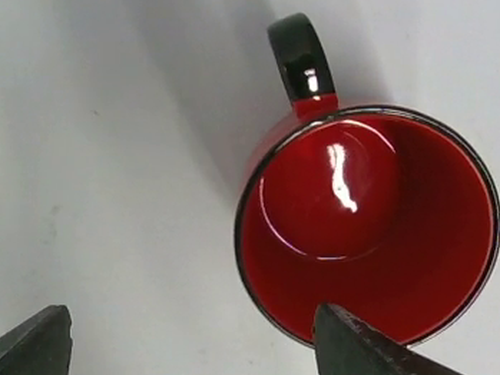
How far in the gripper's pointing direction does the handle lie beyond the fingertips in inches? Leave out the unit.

3.5

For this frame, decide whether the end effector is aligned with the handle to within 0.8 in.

no

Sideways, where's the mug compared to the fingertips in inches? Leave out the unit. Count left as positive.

-3.2

